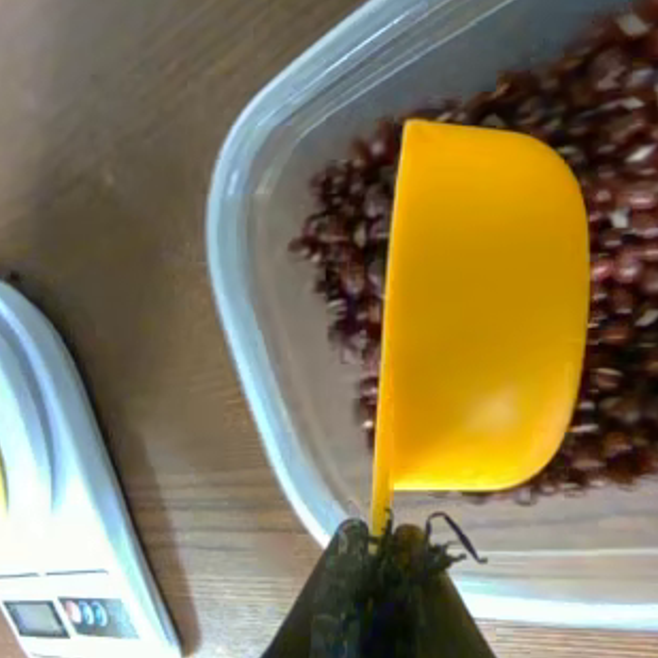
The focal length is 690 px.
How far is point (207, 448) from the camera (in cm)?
29.7
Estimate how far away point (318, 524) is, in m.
0.157
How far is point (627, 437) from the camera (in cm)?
14.7
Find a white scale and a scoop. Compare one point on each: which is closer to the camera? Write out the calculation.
White scale: pixel (64, 569), depth ≈ 35.0 cm
Scoop: pixel (486, 275), depth ≈ 9.6 cm
Depths: 9.6 < 35.0
Closer: scoop
